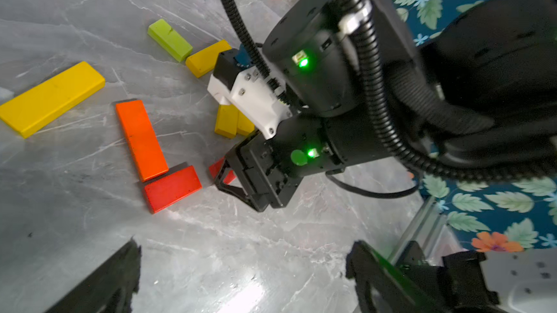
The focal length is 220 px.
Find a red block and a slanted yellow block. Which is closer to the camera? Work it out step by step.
Red block: at (179, 185), depth ≈ 24.9 cm
Slanted yellow block: at (201, 62), depth ≈ 33.8 cm
Comparison: 24.9 < 33.8
Closer to the camera: red block
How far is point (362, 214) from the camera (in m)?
0.427
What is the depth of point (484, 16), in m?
0.114
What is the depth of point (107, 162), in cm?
23.3
